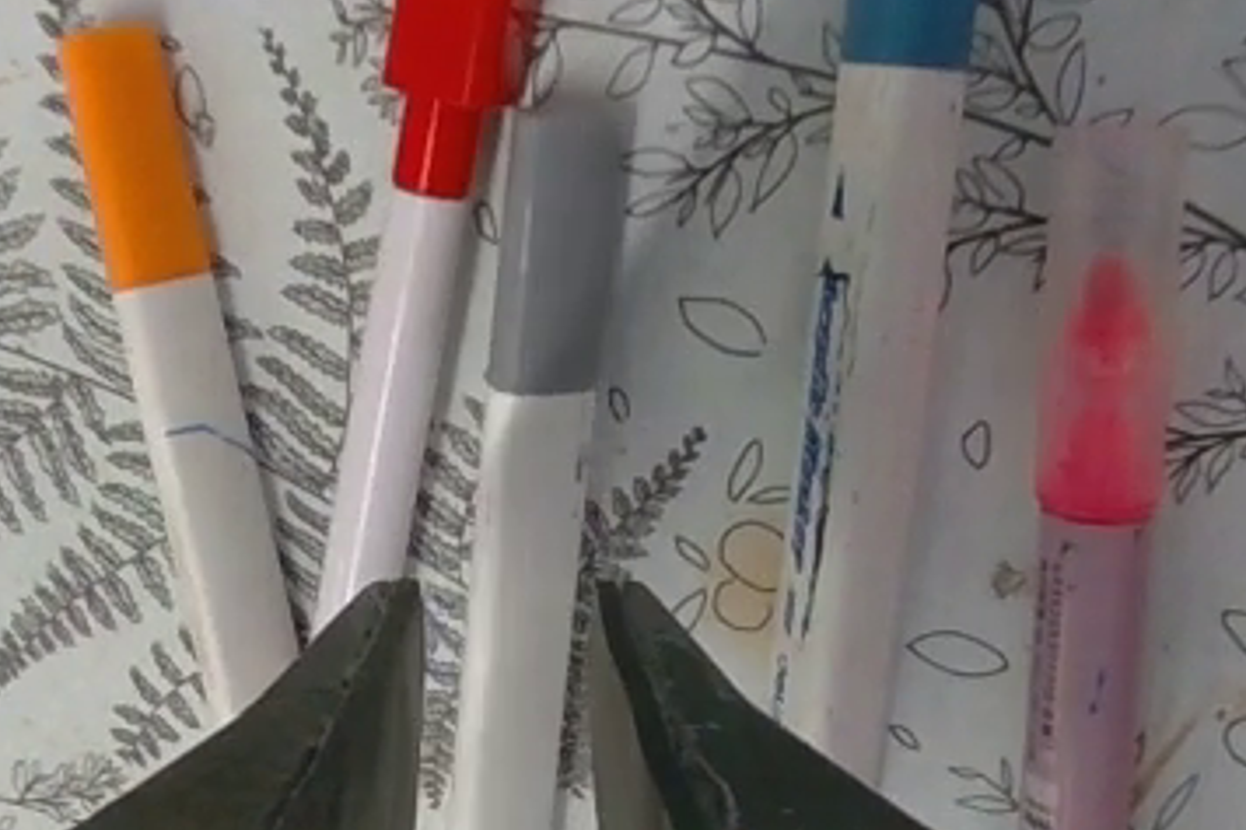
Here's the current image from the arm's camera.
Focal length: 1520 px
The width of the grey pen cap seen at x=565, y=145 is 1.3 cm.
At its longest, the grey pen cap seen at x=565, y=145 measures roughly 3.1 cm.
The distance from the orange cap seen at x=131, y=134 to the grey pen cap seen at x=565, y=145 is 5.2 cm.
